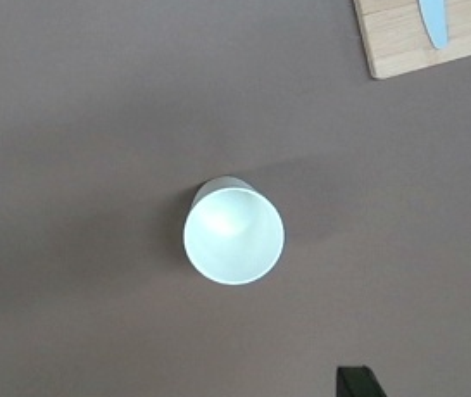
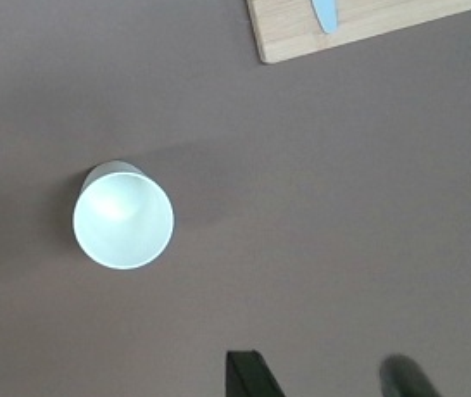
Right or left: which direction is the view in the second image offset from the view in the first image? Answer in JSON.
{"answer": "right"}

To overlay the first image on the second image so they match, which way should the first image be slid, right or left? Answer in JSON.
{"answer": "left"}

